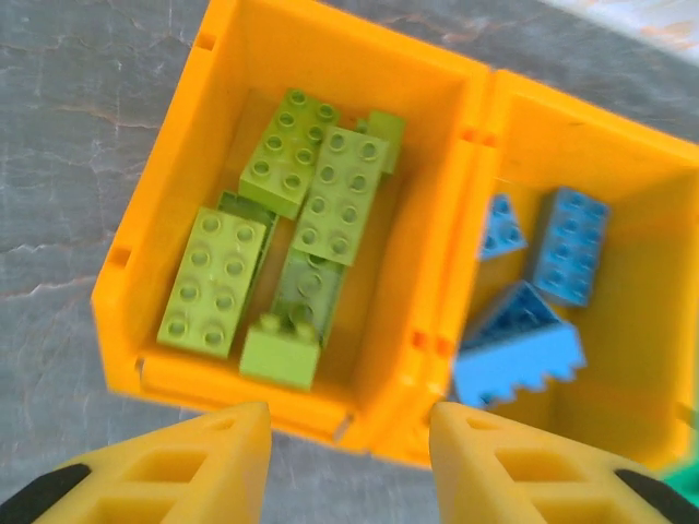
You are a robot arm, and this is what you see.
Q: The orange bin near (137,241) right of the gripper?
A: no
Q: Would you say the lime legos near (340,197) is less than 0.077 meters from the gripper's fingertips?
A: no
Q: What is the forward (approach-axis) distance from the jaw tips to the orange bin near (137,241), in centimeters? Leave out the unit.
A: 6.9
